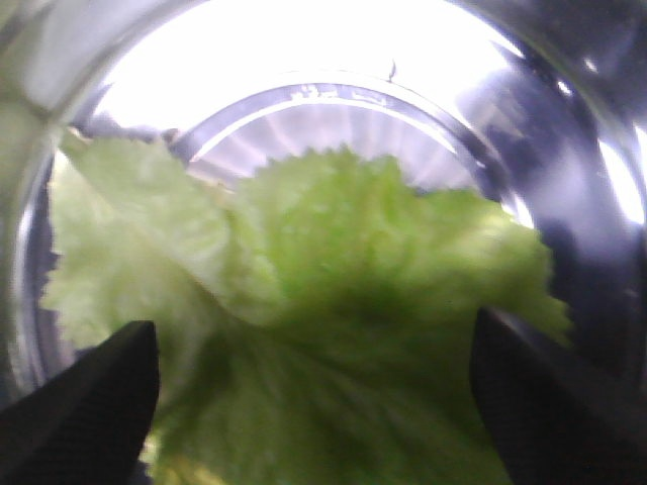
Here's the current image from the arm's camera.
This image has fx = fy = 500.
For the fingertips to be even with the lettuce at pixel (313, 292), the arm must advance 6 millimetres.
